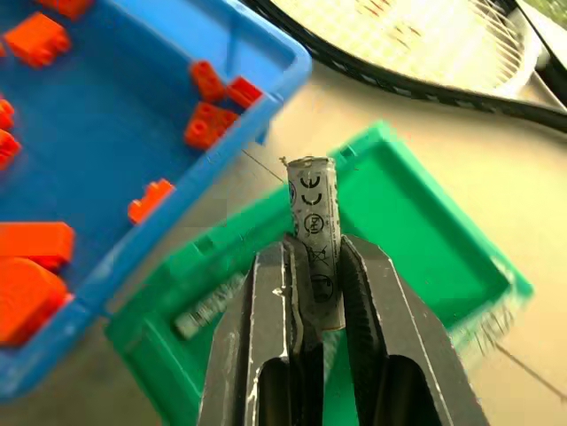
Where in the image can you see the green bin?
(424,248)

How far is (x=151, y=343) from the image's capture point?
15.7 cm

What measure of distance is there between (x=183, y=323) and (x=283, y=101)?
0.138 meters

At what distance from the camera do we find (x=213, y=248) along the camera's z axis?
0.164 metres

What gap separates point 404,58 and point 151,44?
21.2 cm

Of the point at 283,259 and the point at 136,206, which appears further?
the point at 136,206

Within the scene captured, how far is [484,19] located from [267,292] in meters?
0.419

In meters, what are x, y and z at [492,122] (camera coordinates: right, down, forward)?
(0.190, -0.082, 0.309)

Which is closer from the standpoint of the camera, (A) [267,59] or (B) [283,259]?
(B) [283,259]

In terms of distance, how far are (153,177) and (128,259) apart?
7.8 cm

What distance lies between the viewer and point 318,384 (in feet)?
0.218

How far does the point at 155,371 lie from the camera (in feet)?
0.513

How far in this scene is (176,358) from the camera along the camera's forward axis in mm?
156

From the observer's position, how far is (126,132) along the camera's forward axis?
230mm

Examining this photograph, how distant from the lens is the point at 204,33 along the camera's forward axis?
0.782 feet

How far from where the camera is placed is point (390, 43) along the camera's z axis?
31.0 cm

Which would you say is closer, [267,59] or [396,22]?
[267,59]

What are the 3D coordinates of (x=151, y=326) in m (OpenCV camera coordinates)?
(-0.059, 0.051, 0.158)
